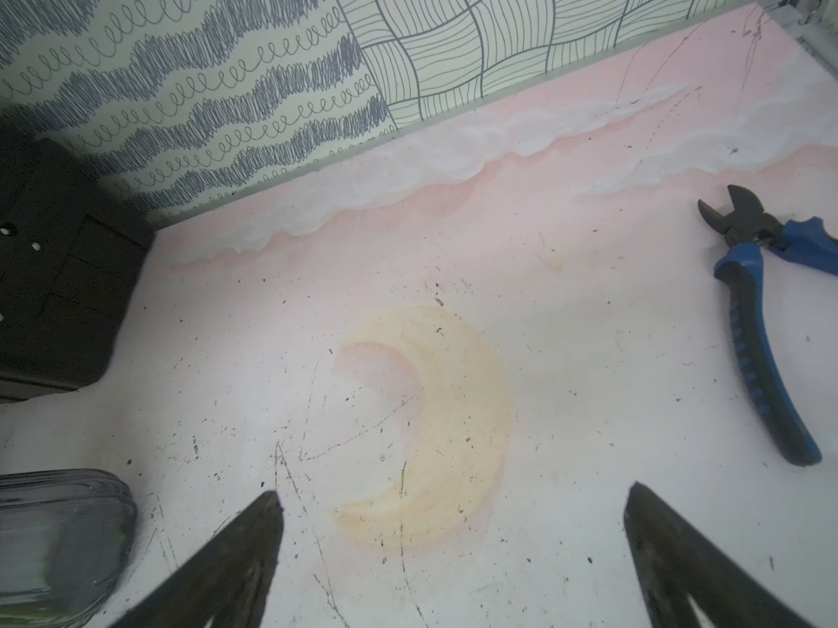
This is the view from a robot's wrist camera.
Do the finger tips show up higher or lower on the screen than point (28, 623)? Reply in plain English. The finger tips are higher in the photo.
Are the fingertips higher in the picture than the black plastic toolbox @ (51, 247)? No.
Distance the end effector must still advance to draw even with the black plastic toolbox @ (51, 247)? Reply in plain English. Something like 238 mm.
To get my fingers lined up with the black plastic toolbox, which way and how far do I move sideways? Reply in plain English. Best guess: 359 mm left.
